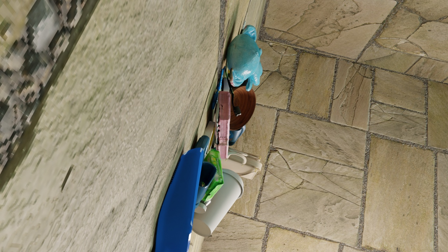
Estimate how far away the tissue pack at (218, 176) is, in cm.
84.5
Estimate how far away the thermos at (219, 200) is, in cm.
107.1
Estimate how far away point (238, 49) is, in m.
1.069
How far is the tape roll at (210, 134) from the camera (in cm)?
88.4
